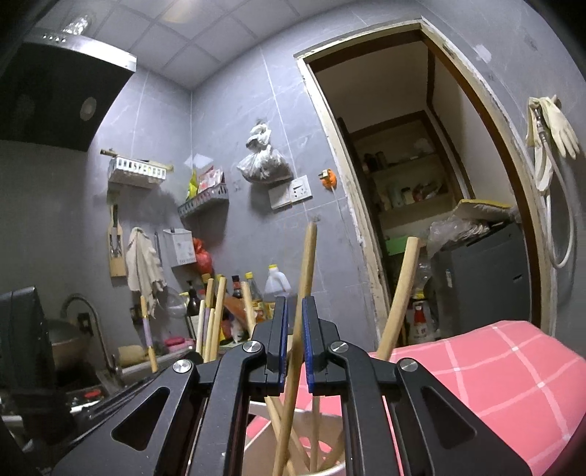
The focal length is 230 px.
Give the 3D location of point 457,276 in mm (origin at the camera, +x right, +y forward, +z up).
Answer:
(787, 840, -153)

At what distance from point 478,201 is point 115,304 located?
1623 mm

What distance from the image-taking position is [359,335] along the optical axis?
2.351ft

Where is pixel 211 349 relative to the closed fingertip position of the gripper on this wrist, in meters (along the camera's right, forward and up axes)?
(-0.070, 0.042, -0.054)

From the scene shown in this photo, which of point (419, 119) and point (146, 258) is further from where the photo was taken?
point (419, 119)

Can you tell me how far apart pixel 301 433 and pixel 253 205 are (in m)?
0.87

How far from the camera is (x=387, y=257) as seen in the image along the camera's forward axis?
153.8cm

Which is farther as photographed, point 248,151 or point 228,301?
point 248,151

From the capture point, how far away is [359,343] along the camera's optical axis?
714 millimetres

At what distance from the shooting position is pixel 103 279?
581 millimetres

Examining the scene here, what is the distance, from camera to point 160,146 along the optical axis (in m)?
0.94

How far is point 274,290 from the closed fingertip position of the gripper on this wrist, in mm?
667

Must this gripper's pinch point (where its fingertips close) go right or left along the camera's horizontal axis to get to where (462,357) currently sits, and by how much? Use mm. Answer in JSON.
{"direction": "right", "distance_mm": 267}

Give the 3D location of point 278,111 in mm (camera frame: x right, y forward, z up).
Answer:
(-57, 876, 591)

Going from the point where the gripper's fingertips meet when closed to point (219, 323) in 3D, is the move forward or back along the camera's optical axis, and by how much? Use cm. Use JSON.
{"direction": "forward", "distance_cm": 5.8}

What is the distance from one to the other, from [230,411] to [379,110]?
2.23m

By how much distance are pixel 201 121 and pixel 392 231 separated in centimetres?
172.2

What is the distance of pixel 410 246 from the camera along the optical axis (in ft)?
0.35

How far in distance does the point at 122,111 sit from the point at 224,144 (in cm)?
59.5

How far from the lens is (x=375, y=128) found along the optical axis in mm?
1845

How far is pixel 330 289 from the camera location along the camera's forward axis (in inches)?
30.28

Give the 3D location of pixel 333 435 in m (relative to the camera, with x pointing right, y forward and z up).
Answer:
(0.026, 0.098, -0.115)

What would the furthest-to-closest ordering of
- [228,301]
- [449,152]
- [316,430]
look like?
[449,152], [228,301], [316,430]

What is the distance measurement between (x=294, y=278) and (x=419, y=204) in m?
1.53

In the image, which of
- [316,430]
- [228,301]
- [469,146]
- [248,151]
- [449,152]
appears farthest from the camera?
[449,152]

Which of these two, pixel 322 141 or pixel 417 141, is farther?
pixel 417 141

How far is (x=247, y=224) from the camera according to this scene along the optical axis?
92.8cm
